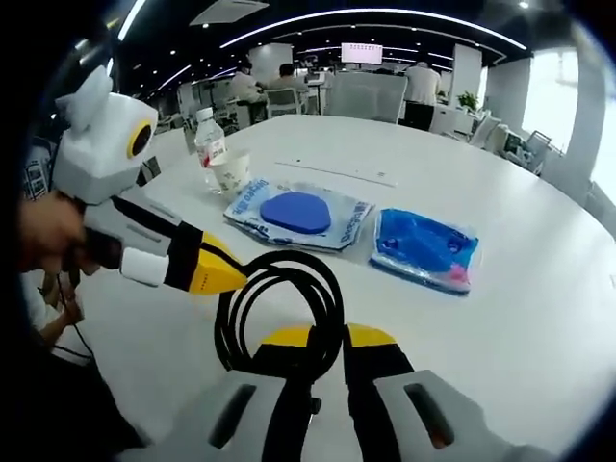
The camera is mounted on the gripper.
What is the distance between the camera and pixel column 439, row 184? Answer in a sentence.
Seen from the camera, pixel column 439, row 184 lies at a depth of 40 cm.

How far does pixel column 451, row 321 lie from the point of view of this shot? Answer in a sentence.
Judging by eye, pixel column 451, row 321 is 18 cm from the camera.

If you stretched a string from pixel column 358, row 146 straight to pixel column 451, row 321, how long would it be? Answer in a sentence.
The distance separating pixel column 358, row 146 and pixel column 451, row 321 is roughly 51 cm.

